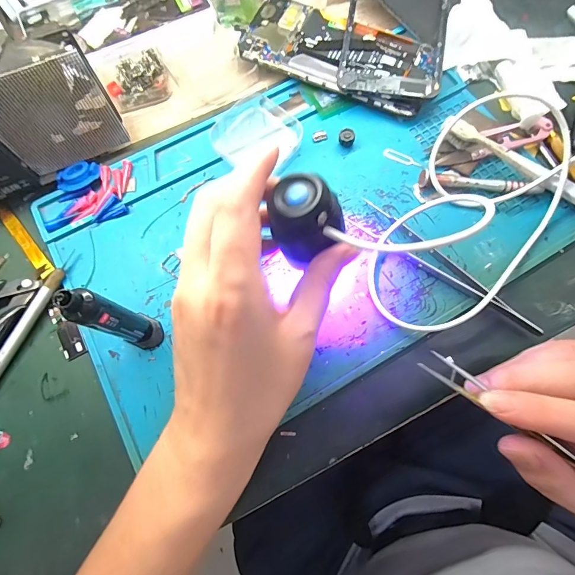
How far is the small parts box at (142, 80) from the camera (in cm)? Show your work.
Edge pixels: (109, 94), (167, 70)
Actual size across the line of sight ≈ 5.7 cm
Size in pixels = √((167 - 109)² + (94 - 70)²) = 63 px
Focal length ≈ 340 px
Depth = focal length · actual size / size in pixels = 340 · 5.7 / 63 = 30.8 cm
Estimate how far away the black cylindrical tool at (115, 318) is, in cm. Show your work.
Edge pixels: (53, 296), (163, 338)
Actual size across the line of sight ≈ 7.1 cm
Size in pixels = √((163 - 53)² + (338 - 296)²) = 118 px
Depth = focal length · actual size / size in pixels = 340 · 7.1 / 118 = 20.5 cm
